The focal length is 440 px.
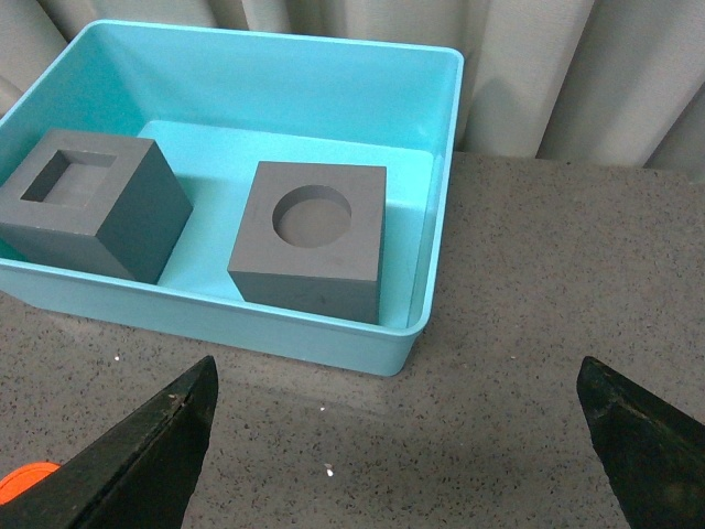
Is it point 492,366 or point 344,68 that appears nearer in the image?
point 492,366

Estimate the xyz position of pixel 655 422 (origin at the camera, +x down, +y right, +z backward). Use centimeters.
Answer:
(2.7, 5.3, -7.6)

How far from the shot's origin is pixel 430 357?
0.311 m

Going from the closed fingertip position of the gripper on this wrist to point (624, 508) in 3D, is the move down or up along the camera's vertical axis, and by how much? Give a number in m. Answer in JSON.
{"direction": "down", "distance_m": 0.025}

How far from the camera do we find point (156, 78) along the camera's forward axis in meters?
0.407

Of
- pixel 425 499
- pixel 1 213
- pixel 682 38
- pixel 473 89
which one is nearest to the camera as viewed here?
pixel 425 499

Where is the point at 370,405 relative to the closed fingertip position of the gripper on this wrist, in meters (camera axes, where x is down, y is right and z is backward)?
(0.069, 0.004, -0.196)

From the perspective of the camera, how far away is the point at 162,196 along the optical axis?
340 mm

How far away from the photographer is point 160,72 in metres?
0.401

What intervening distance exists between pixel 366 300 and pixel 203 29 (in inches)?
10.69

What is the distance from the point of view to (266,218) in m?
0.280

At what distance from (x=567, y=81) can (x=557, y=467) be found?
31.4 cm

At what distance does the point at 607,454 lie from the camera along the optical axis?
8.9 cm

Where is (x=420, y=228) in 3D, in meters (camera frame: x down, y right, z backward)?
(-0.035, 0.056, -0.370)

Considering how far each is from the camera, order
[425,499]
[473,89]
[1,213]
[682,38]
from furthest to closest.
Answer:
1. [473,89]
2. [682,38]
3. [1,213]
4. [425,499]

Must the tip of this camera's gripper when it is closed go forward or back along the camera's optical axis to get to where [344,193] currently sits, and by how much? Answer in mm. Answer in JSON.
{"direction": "forward", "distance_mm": 187}

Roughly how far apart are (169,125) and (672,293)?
0.477m

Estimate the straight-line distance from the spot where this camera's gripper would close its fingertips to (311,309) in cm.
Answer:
19.3

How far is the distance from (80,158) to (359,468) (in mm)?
300

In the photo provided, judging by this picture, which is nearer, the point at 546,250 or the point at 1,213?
the point at 1,213

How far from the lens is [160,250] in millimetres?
347

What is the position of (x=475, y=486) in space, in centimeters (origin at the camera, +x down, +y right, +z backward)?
(13.3, 7.5, -26.8)

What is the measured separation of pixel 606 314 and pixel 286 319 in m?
0.241

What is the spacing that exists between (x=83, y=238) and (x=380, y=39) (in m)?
0.269

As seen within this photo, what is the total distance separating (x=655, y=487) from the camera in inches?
3.05

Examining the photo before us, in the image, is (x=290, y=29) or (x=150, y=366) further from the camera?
(x=290, y=29)

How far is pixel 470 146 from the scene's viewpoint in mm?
429
